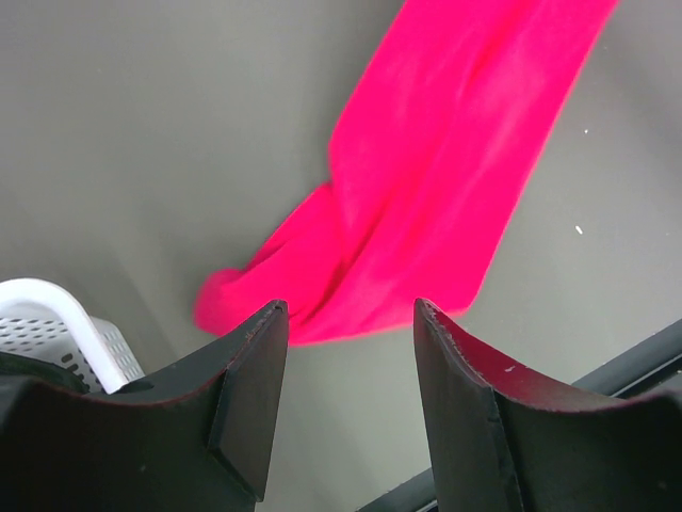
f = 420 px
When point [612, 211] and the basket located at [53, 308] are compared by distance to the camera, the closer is the basket located at [53, 308].
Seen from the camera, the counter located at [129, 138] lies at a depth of 13.6 in.
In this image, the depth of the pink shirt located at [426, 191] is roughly 13.3 in.
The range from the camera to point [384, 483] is 14.1 in.
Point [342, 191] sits 13.2 in from the camera.
